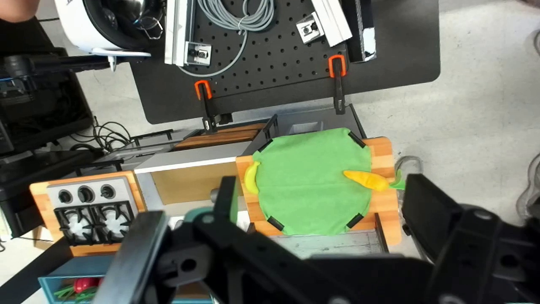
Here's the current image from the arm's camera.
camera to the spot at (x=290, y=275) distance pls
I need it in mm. I'd estimate 79 mm.
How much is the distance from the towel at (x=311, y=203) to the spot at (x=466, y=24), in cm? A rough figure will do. It comes to 92 cm.
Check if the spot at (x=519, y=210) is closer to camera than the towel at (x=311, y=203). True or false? false
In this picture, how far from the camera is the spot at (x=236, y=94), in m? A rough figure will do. The depth is 0.65 m.
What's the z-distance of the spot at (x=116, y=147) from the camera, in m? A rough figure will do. Roughly 1.66 m from the viewpoint.
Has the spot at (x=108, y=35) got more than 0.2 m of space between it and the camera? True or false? true
